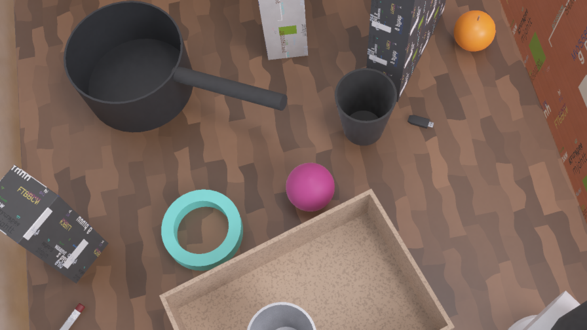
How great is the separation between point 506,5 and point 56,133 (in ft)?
3.47

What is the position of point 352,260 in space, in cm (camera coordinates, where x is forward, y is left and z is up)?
(94.3, -8.0, -12.9)

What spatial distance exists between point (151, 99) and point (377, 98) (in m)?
0.32

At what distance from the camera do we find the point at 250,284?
3.078 feet

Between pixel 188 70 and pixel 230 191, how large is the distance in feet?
0.59

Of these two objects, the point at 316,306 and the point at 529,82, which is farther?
the point at 529,82

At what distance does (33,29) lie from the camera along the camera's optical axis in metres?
1.12

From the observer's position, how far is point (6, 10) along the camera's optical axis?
4.254 feet

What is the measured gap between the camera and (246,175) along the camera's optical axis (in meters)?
1.00

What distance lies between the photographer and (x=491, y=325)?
90.2cm

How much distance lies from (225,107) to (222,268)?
27.8 cm

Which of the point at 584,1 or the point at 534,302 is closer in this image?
the point at 534,302

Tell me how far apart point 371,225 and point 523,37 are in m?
0.79

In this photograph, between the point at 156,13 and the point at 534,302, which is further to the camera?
the point at 156,13

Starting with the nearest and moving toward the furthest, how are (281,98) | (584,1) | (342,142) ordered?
(281,98), (342,142), (584,1)

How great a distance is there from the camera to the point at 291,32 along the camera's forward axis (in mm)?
1014

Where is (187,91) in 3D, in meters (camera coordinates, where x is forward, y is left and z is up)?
(1.040, 0.158, 0.109)

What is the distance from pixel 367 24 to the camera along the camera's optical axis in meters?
1.09

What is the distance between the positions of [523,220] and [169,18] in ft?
1.88

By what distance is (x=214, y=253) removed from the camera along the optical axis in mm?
936

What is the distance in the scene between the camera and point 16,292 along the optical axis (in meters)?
1.07

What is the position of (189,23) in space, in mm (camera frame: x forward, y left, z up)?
(1113, 166, 226)

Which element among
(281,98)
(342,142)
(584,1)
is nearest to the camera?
(281,98)
